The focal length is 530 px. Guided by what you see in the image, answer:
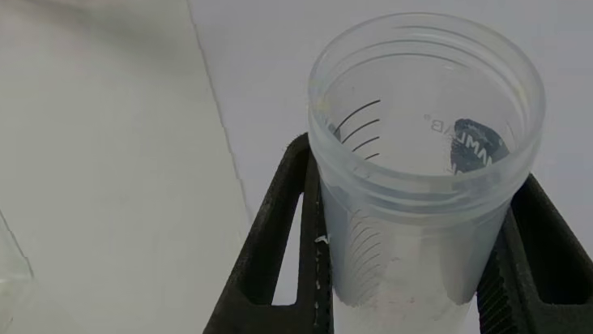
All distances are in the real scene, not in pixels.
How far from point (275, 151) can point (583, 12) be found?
21.9 cm

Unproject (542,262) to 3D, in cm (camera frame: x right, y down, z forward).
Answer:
(5.9, 2.3, 12.0)

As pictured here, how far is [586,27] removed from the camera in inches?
10.60

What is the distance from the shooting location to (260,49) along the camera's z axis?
1.297 feet

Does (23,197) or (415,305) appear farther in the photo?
(23,197)

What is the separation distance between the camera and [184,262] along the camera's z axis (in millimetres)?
344

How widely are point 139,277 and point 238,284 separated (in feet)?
0.710

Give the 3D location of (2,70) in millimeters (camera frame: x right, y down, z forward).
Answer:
(-154, -51, 296)

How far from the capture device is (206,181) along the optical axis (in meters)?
0.387

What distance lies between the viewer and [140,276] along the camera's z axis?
0.314 m

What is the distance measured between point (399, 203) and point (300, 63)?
28.0cm

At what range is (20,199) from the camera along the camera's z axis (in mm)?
277

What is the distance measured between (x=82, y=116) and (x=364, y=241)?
0.252m

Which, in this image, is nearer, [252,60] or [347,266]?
[347,266]

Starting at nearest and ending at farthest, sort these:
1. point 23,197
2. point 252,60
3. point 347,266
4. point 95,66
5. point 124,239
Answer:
1. point 347,266
2. point 23,197
3. point 124,239
4. point 95,66
5. point 252,60

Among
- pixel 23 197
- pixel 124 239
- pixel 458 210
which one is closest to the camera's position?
pixel 458 210

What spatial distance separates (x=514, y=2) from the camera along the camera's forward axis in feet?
0.953

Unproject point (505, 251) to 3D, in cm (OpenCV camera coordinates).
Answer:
(4.9, 2.0, 12.0)

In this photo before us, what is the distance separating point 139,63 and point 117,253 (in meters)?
0.139

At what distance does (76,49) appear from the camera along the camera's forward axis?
1.116 ft

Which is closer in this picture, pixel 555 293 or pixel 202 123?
pixel 555 293

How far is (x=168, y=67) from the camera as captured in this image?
40.0cm

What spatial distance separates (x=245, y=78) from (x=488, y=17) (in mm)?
186
